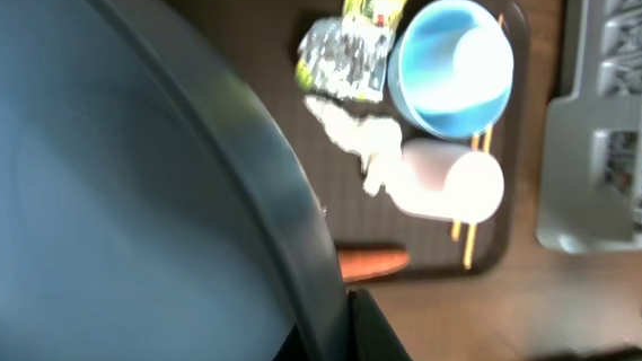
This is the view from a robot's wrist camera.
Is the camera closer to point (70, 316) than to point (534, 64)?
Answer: Yes
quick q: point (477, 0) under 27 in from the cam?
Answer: Yes
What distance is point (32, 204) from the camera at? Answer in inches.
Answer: About 5.3 in
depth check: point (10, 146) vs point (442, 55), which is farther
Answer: Point (442, 55)
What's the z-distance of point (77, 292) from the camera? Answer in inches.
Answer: About 5.6 in
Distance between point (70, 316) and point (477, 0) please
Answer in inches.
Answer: About 16.3 in
